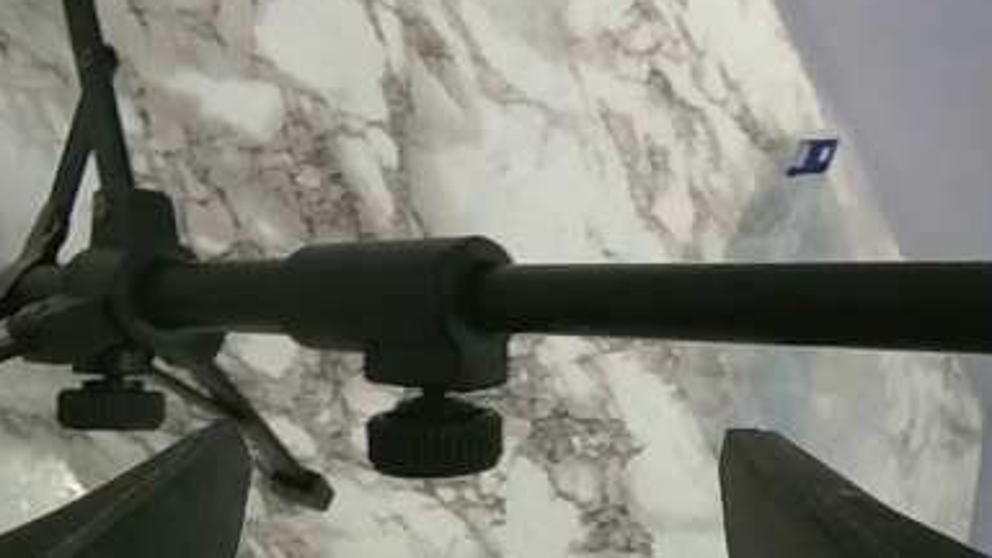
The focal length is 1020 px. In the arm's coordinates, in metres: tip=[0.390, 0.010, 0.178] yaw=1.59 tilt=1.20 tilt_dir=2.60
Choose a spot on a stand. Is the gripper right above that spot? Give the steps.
Stand: at (133, 313)
Spot straight below the gripper: (413, 449)
Offset right in the picture ≈ -0.003 m
Offset up in the picture ≈ 0.024 m
Picture right, in the arm's axes = (cos(yaw), sin(yaw)) = (cos(1.59), sin(1.59)) = (-0.019, 1.000)
Picture up, in the arm's axes = (-sin(yaw), cos(yaw)) = (-1.000, -0.019)
Move = offset right × picture right + offset up × picture up = -0.003 × (-0.019, 1.000) + 0.024 × (-1.000, -0.019) = (-0.024, -0.003) m
Target = tip + move = (0.390, 0.010) + (-0.024, -0.003) = (0.366, 0.007) m
Length of the move = √((-0.024)² + (-0.003)²) = 0.024 m
Lined up (within 0.02 m)? 0.024 ≥ 0.02, so no
